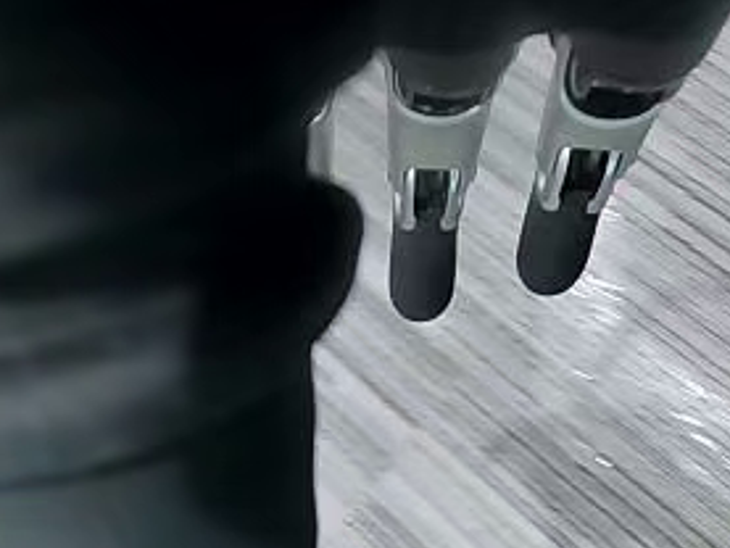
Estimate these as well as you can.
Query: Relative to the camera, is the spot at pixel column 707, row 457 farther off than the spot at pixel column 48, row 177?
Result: Yes.
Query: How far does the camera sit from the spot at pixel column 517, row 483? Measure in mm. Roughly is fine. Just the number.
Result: 577
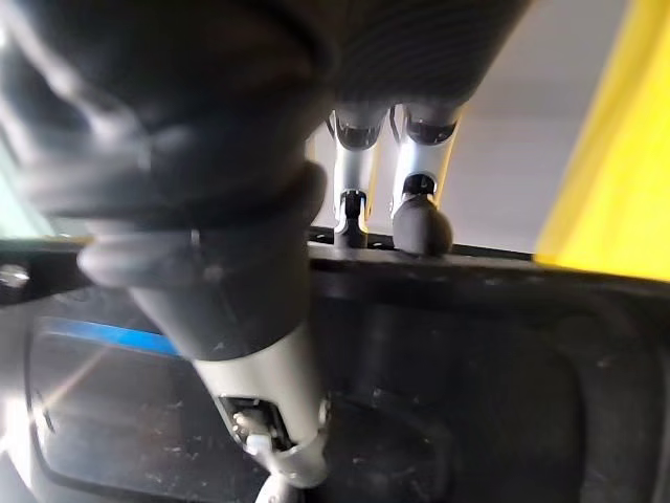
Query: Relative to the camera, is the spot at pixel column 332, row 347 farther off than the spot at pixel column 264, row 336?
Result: Yes.
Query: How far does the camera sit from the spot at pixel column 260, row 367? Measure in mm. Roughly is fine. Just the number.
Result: 67
